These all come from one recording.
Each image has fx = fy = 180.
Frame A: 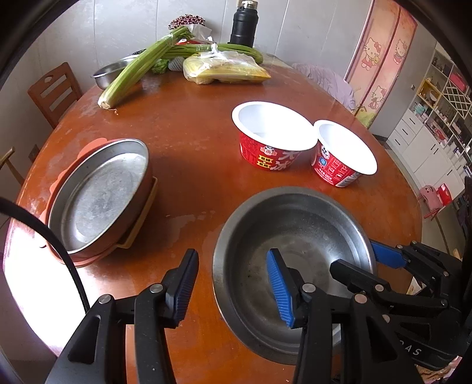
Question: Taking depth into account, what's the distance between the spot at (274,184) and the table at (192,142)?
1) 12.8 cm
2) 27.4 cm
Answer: 1)

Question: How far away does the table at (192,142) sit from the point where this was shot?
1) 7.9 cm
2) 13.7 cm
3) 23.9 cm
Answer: 3)

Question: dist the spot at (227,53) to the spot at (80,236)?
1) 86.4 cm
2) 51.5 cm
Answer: 2)

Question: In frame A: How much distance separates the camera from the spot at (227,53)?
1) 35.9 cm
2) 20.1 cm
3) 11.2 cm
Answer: 1)

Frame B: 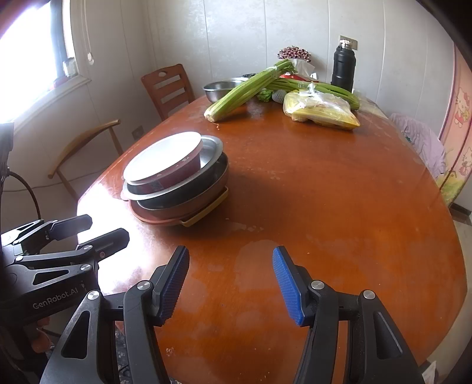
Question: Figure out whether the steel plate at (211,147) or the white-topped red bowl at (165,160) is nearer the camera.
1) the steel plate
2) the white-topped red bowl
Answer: 2)

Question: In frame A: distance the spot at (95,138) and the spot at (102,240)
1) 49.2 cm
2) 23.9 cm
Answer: 2)

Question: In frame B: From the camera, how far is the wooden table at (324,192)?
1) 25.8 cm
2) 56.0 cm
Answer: 1)

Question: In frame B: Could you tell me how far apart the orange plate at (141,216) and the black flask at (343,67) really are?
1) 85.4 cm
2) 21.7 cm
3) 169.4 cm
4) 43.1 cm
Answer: 1)

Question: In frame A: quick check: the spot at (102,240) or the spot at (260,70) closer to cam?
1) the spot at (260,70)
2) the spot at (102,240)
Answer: 2)

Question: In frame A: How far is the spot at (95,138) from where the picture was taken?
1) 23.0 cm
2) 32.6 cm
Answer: 1)

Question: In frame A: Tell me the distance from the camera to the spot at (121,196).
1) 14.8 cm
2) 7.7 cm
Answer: 1)

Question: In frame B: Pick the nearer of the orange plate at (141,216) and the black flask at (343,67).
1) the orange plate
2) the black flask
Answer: 1)

